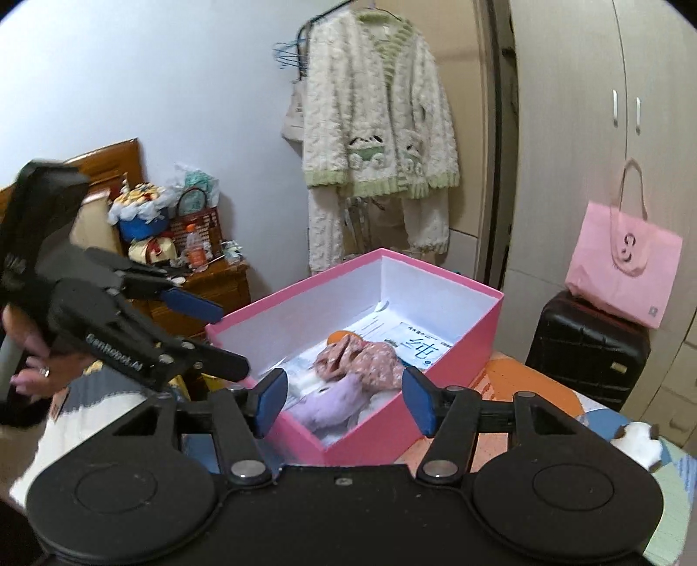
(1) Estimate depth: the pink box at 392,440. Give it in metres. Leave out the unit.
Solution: 0.264
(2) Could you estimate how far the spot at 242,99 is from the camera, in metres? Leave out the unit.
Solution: 1.172
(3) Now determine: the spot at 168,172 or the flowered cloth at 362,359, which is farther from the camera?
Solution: spot at 168,172
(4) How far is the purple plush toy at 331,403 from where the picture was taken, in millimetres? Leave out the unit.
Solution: 290
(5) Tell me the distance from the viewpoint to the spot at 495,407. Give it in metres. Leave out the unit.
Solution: 0.087
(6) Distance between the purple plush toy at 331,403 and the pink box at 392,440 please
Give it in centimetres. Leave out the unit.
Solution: 6.5
